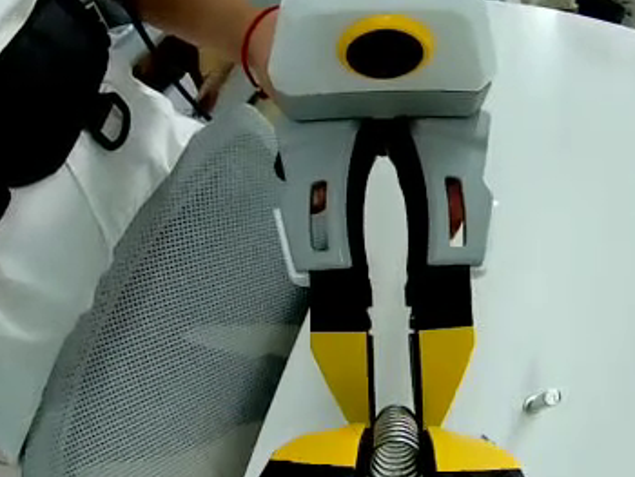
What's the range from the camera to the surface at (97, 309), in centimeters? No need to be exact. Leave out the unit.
25
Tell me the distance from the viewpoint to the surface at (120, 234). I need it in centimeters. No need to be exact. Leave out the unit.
24
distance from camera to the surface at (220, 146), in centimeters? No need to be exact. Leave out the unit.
30
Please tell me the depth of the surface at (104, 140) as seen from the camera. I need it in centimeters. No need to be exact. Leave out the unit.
20
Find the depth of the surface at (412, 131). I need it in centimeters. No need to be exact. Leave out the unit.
14
